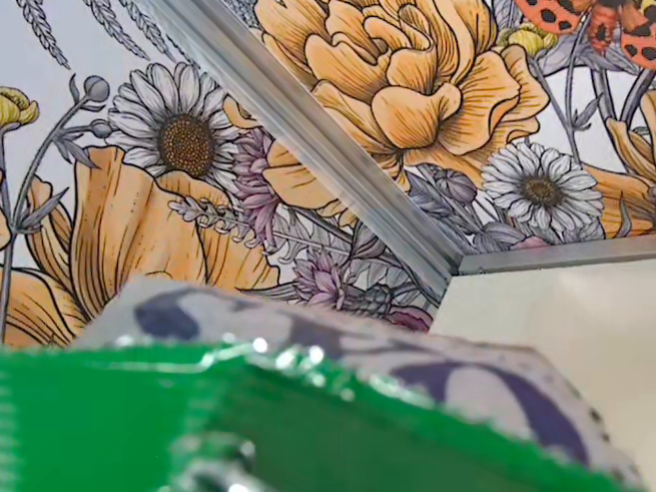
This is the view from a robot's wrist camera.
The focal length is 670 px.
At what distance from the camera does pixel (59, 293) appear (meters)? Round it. Approx. 0.61 m
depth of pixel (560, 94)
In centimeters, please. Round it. Approx. 54 cm
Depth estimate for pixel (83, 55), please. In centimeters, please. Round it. Approx. 64 cm
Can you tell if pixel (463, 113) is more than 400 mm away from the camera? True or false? True
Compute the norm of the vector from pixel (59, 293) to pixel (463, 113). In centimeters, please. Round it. Approx. 37 cm
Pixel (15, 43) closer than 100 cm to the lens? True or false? True
